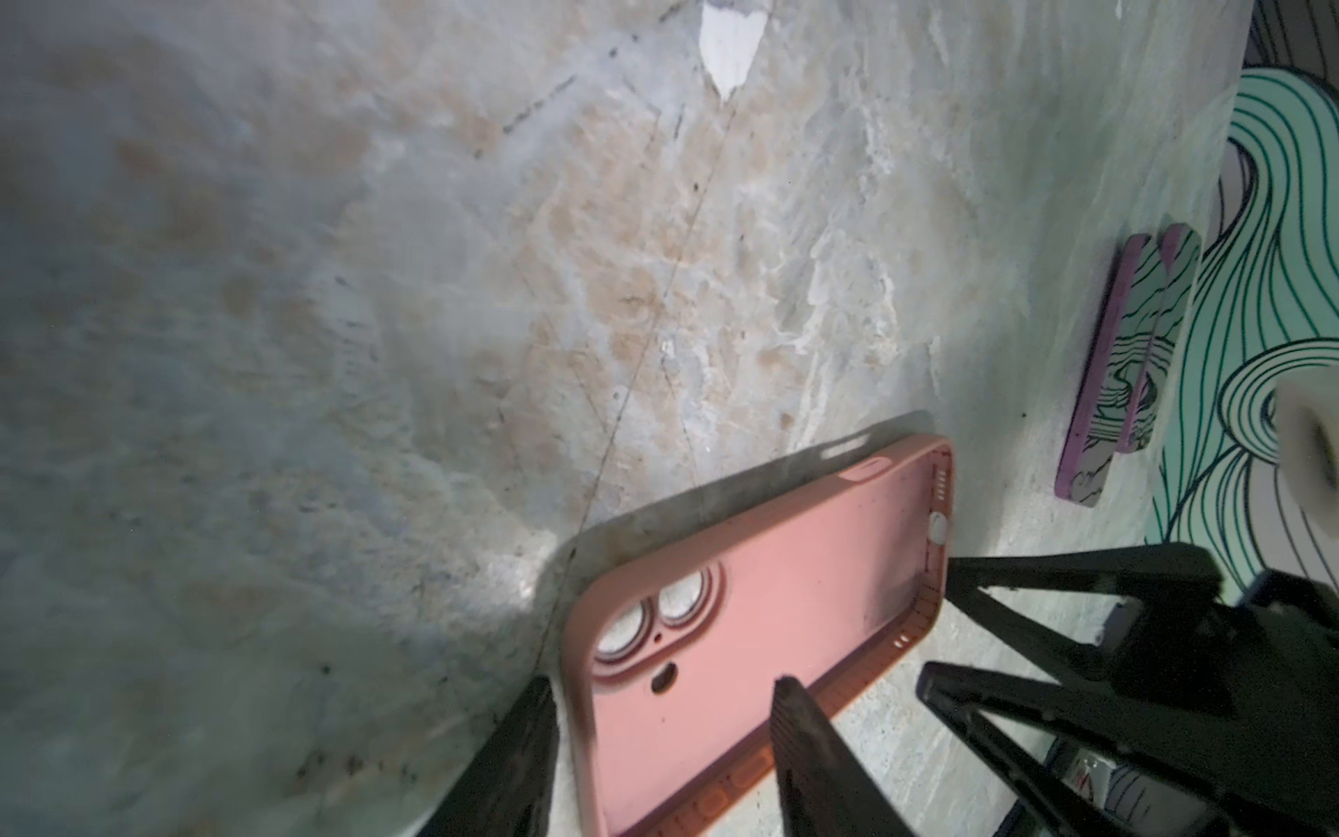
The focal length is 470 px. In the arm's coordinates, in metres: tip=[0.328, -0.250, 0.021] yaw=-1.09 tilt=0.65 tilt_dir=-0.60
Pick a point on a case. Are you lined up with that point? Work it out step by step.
Case: at (761, 615)
Where the gripper would land, going straight down: (623, 668)
Error right in the image ≈ 0.045 m
Error up in the image ≈ -0.003 m
Image right, in the arm's axes = (cos(yaw), sin(yaw)) = (cos(-1.09), sin(-1.09)) = (0.462, -0.887)
Image up, in the arm's axes = (-sin(yaw), cos(yaw)) = (0.887, 0.462)
Move = error right × image right + error up × image up = 0.045 × (0.462, -0.887) + (-0.003) × (0.887, 0.462) = (0.018, -0.041) m
Target = tip + move = (0.328, -0.250) + (0.018, -0.041) = (0.346, -0.291) m
Distance to move = √(0.018² + (-0.041)²) = 0.045 m
Lined up (within 0.02 m)? 0.045 ≥ 0.02, so no
